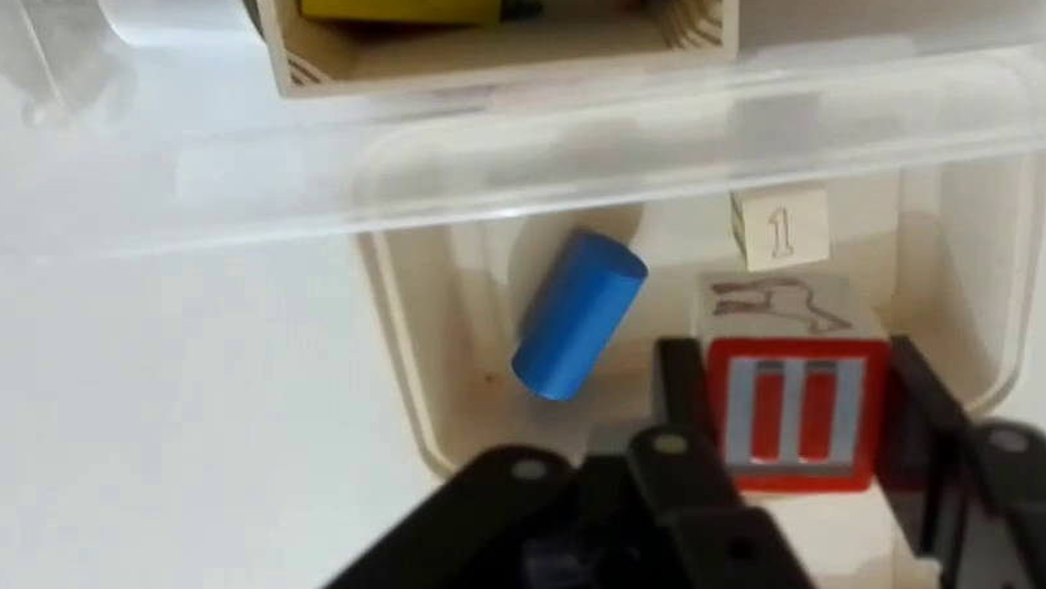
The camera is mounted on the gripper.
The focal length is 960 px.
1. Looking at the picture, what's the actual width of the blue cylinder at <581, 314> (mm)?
roughly 38 millimetres
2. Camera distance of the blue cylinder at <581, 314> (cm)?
It's about 37.0 centimetres away.
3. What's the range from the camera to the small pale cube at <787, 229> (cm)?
Somewhere near 38.4 centimetres.
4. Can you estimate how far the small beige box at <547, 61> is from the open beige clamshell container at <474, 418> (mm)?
approx 166 millimetres
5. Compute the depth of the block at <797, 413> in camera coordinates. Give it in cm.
About 15.7 centimetres.
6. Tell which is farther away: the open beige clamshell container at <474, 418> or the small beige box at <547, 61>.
the open beige clamshell container
